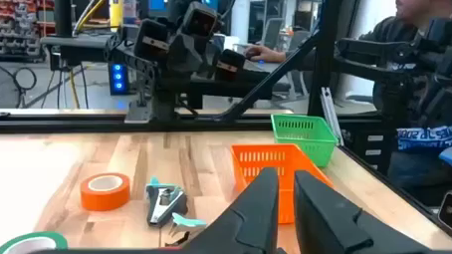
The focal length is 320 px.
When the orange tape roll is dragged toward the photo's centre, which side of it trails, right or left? Left.
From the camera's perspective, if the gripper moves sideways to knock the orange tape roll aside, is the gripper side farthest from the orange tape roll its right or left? Right.
